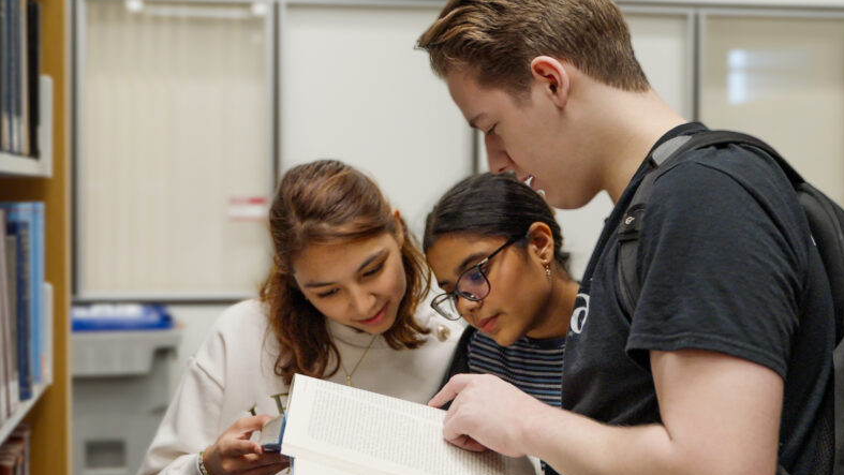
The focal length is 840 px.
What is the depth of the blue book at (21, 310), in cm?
150.6
